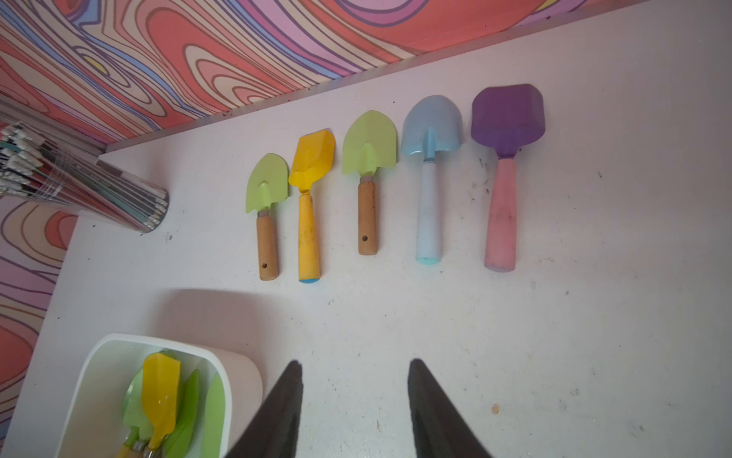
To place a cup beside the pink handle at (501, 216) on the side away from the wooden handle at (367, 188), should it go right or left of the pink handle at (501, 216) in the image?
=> Right.
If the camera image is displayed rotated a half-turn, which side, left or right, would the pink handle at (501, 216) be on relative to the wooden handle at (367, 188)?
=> Left.
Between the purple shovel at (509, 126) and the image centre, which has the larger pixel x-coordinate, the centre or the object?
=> The object.
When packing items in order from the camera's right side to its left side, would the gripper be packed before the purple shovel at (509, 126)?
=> No.
